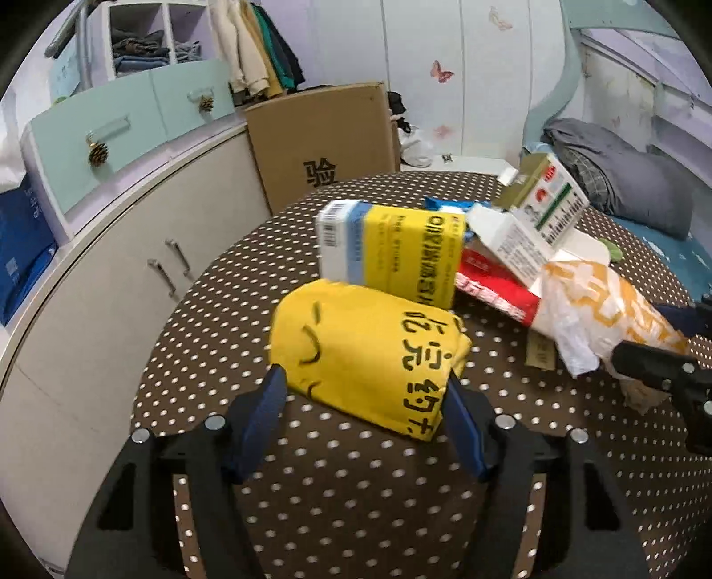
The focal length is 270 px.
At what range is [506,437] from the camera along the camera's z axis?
0.215 feet

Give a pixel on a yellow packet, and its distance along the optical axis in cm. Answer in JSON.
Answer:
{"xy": [370, 352], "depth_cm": 11.7}

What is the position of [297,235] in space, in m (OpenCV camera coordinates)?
(-0.061, -0.063, 0.268)

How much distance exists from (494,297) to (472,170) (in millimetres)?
1261

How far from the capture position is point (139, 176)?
461 mm

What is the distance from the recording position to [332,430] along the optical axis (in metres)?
0.132

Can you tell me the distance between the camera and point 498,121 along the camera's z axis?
113.3cm

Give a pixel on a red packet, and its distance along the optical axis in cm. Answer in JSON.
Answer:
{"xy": [494, 290], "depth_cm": 14.8}

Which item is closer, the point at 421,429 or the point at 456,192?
the point at 421,429

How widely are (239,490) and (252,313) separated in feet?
0.421

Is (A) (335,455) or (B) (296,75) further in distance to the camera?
(B) (296,75)

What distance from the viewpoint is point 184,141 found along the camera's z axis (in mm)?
583

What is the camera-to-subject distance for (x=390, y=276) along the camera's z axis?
176 millimetres

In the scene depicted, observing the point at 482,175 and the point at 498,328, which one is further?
the point at 482,175

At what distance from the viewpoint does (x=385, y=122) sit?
0.683 m

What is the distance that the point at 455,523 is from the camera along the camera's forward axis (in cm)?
8.8

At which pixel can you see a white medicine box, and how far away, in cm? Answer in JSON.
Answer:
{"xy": [534, 223], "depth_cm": 13.9}

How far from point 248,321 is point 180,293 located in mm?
486

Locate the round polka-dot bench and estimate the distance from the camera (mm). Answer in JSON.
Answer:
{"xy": [356, 490], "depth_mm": 107}

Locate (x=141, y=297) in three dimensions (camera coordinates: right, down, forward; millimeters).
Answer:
(-435, -1, 424)

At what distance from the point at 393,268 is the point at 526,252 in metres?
0.085
